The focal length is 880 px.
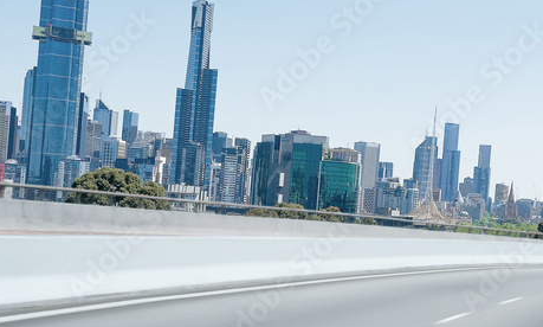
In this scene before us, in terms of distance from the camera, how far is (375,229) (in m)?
37.7

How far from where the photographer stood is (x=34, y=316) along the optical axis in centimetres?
1107

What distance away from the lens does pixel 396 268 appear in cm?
2659

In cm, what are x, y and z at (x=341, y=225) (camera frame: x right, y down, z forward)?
(311, 277, 3937)

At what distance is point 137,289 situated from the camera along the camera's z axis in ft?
48.5

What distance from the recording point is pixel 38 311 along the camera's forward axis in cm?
1161

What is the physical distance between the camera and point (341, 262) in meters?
23.4

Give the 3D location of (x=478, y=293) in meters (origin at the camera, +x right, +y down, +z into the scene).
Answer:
(4.76, 2.98, 19.88)

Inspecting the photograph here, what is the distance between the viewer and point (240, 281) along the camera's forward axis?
18.0m

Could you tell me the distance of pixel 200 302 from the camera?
14.2m

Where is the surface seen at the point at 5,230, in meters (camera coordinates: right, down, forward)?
(-8.29, 2.17, 29.25)

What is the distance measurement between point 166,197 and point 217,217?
483cm

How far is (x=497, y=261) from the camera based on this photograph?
35217 mm
